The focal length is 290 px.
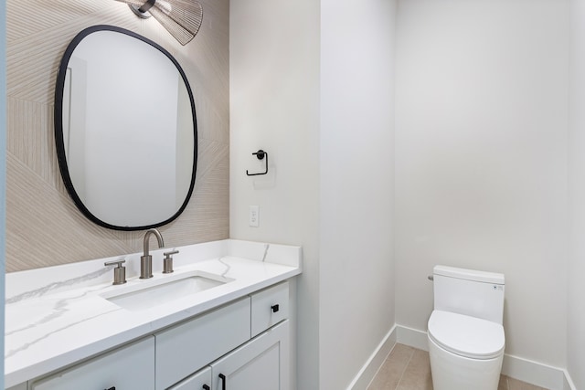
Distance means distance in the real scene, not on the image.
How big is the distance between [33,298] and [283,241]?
999 mm

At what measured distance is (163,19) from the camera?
138 cm

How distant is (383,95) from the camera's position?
218cm

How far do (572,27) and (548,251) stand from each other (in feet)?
4.47

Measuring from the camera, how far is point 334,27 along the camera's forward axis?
1.51 meters

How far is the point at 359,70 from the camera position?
1.80 meters

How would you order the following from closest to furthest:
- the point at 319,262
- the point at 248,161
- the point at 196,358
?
the point at 196,358
the point at 319,262
the point at 248,161

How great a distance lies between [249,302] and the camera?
1.18m

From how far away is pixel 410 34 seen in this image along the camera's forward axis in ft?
7.69

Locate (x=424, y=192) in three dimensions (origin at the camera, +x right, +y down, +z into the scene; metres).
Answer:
(1.03, -0.02, 2.29)

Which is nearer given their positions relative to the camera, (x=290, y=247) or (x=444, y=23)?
(x=290, y=247)

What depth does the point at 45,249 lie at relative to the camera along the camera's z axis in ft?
3.49

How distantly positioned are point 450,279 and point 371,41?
5.55ft

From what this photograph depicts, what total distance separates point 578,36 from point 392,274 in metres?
1.87

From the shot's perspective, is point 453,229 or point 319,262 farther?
point 453,229

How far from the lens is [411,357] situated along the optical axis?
2201 mm

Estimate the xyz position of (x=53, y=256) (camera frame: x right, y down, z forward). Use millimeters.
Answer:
(-880, 226, 1083)

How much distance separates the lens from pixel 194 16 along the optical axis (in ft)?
4.63

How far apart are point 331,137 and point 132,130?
93 centimetres

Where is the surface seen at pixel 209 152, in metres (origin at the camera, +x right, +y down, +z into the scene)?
(-0.47, -0.24, 1.67)

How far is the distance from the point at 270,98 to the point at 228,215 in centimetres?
72

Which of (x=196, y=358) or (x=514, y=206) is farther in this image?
(x=514, y=206)

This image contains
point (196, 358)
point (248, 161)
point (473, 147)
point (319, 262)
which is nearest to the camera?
point (196, 358)
